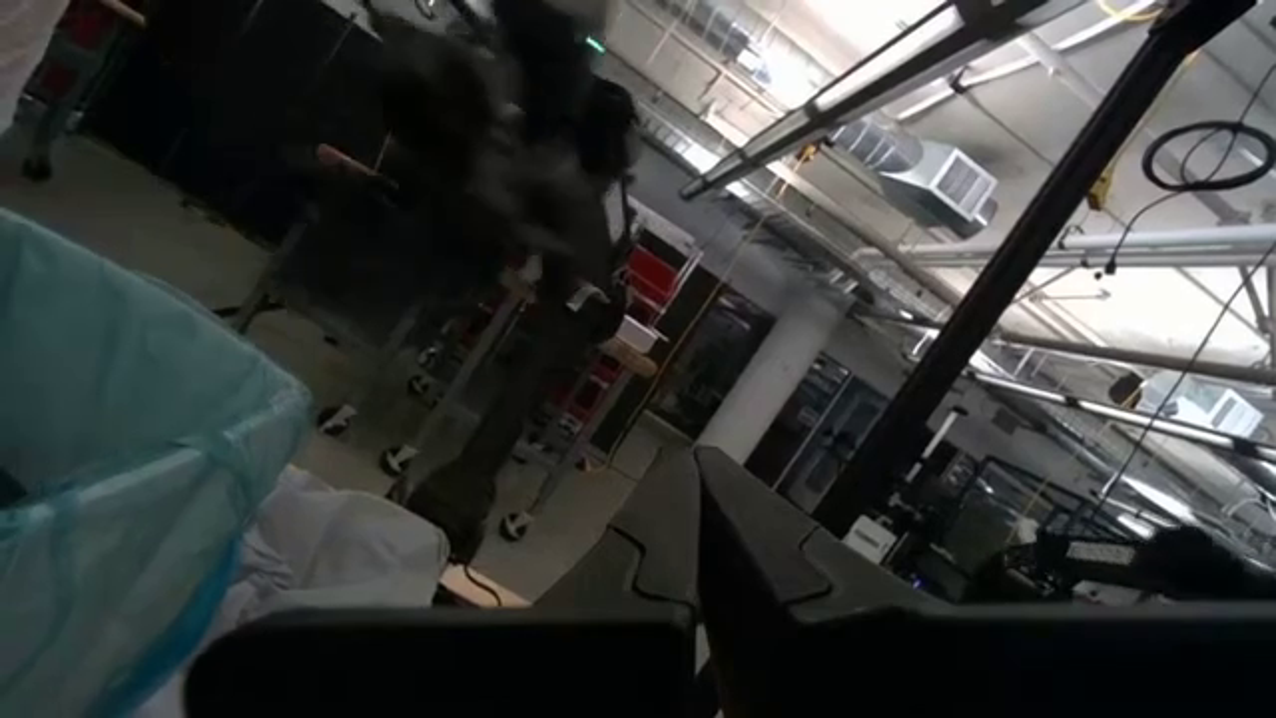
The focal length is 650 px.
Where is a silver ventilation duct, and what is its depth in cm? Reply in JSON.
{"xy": [938, 186], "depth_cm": 393.4}
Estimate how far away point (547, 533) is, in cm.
328.2
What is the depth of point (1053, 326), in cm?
472.3
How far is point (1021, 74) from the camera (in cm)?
312.7
